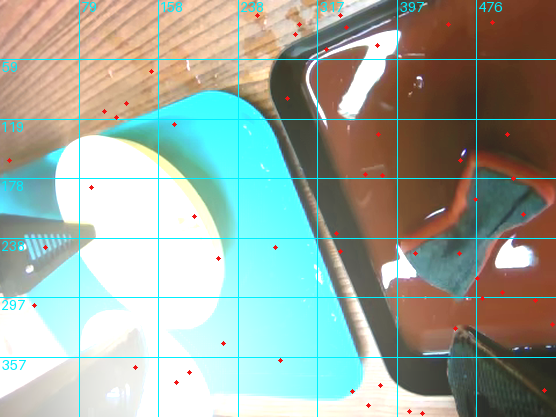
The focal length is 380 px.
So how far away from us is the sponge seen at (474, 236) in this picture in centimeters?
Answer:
23.0 centimetres
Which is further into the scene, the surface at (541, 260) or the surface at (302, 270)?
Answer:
The surface at (302, 270)
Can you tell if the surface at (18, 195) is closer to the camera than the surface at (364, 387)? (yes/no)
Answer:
No
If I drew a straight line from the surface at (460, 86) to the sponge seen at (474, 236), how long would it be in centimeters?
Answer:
9.3 centimetres
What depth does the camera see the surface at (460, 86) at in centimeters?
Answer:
21.8 centimetres
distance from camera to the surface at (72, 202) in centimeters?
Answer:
36.4 centimetres
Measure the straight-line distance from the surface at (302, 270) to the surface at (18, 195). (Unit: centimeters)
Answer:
33.2 centimetres
